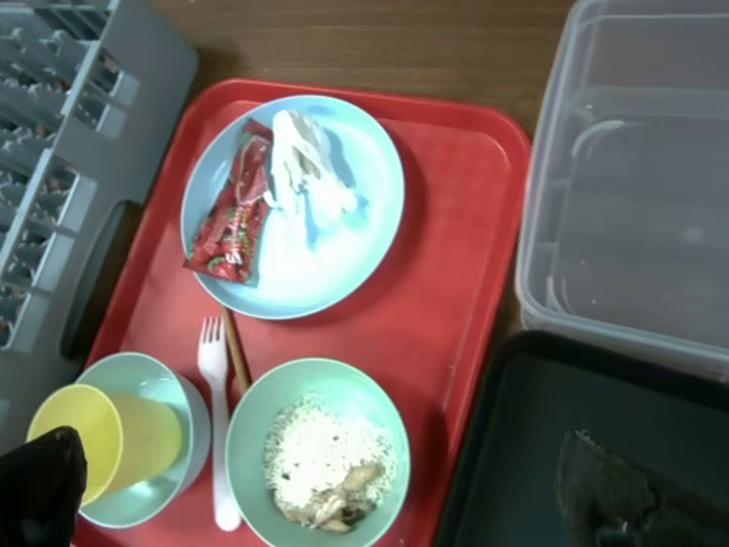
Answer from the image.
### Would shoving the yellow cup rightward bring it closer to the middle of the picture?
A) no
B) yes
B

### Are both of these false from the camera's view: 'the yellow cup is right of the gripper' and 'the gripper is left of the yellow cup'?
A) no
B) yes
B

